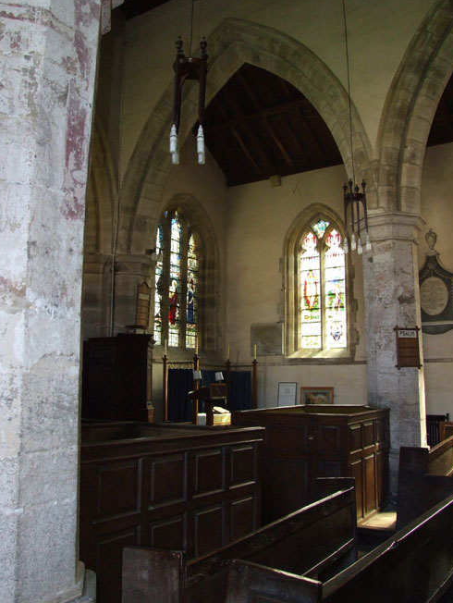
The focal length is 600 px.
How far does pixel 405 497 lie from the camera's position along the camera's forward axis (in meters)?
4.16

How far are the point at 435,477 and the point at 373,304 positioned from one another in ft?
12.3

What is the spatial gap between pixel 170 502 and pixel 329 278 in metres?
8.76

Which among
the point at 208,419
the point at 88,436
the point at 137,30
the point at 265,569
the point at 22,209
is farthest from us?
the point at 137,30

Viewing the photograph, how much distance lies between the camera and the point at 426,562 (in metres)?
2.61

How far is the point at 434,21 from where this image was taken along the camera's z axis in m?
6.99

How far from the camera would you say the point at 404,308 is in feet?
22.6

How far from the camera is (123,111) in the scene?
32.0 feet

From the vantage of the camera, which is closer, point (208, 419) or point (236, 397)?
point (208, 419)

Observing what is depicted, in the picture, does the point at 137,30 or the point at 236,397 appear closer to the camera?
the point at 137,30

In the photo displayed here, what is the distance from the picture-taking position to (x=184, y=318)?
12060 mm

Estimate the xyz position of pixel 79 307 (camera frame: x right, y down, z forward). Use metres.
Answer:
(-0.55, 0.02, 2.26)

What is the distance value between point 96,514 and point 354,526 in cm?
133

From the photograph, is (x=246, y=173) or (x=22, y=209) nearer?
(x=22, y=209)

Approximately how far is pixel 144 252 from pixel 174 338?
9.01 feet

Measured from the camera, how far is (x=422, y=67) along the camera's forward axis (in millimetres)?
7085

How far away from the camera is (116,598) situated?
3330mm

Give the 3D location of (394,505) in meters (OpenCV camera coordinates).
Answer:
(1.78, 2.16, 6.44)

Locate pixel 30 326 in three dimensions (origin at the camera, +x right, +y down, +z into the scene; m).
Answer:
(-0.67, 0.09, 2.07)

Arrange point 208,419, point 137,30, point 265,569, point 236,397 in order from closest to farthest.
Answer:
point 265,569 → point 208,419 → point 137,30 → point 236,397

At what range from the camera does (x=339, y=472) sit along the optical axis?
18.6ft

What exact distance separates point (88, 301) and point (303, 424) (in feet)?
15.0

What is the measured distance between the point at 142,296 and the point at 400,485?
588 cm
